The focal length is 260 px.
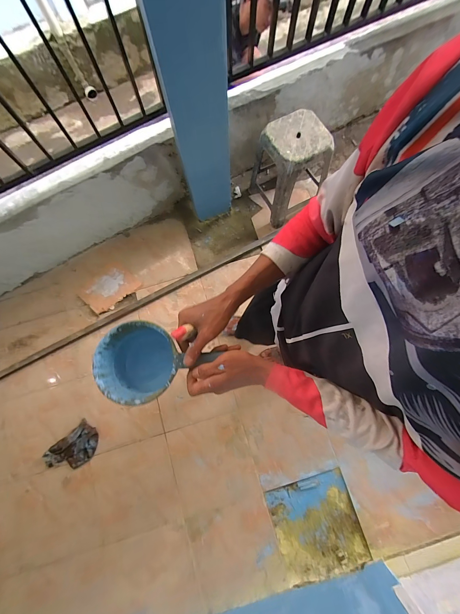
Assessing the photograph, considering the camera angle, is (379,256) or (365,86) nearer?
(379,256)

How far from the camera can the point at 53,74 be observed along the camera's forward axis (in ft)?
5.691

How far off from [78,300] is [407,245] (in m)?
1.663

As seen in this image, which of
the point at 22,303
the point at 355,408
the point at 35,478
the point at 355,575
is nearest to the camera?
the point at 355,408

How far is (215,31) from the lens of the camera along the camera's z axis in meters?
0.935

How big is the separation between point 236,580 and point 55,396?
1.248m

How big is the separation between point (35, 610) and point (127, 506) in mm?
572

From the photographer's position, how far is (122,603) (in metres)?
1.163

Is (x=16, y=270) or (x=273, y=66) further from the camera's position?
(x=16, y=270)

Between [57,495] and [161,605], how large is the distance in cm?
69.5

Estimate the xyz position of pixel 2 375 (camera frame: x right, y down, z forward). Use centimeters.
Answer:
(-122.6, 36.8, 141.4)

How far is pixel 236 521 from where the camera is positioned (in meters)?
1.285

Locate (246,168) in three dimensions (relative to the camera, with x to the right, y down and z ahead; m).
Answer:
(0.106, -0.884, 1.675)

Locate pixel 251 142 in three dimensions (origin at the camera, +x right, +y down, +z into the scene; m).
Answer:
(0.121, -0.938, 1.496)

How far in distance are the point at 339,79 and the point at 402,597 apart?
2384mm

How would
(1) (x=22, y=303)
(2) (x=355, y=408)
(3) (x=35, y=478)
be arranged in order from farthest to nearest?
(1) (x=22, y=303)
(3) (x=35, y=478)
(2) (x=355, y=408)

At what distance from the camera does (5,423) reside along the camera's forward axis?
4.482 ft

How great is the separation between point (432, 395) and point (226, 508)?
55.89 inches

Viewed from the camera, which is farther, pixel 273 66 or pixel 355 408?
pixel 273 66

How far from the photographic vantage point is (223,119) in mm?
1333

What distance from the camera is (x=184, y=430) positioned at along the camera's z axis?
4.436 feet

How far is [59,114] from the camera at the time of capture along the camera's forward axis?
6.453 ft

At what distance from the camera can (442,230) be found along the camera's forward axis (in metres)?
0.207
